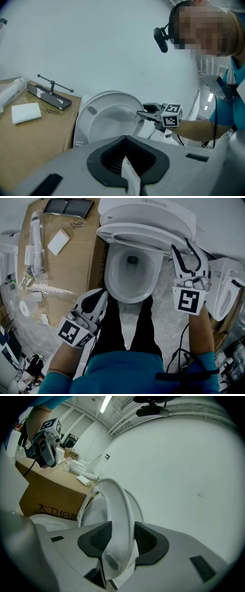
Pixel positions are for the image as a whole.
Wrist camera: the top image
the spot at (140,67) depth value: 0.597 meters
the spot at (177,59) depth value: 0.794 meters
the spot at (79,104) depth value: 0.376 meters
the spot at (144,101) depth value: 0.721 meters
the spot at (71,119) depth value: 0.233 meters
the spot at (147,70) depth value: 0.638 meters
